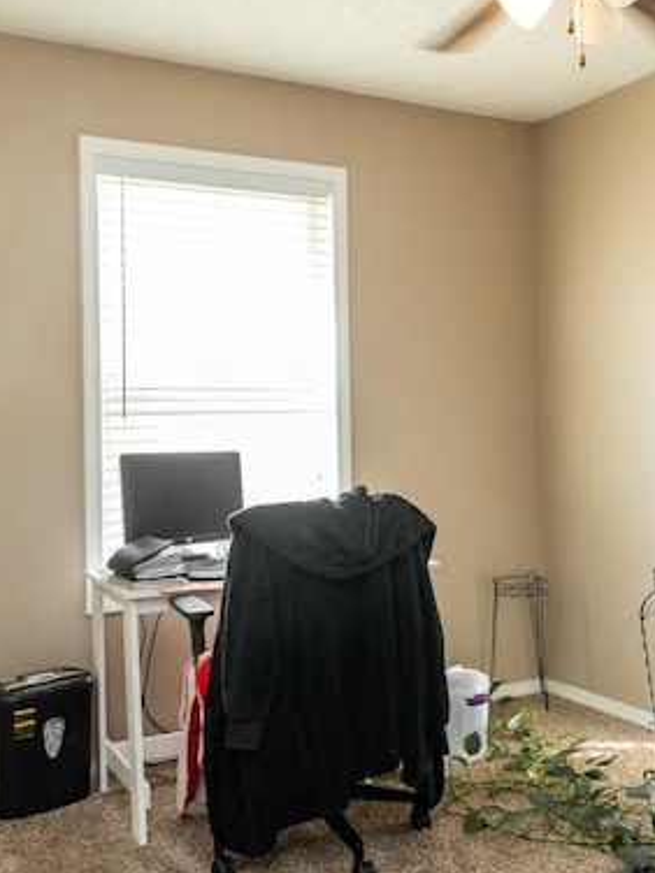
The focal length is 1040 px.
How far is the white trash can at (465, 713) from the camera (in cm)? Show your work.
Edge pixels: (468, 667), (468, 762)
True size ≈ 32.5 cm
Apparent size = 762 - 667 = 95 px
Depth = focal length * true size / apparent size = 1040 * 32.5 / 95 = 355.8 cm
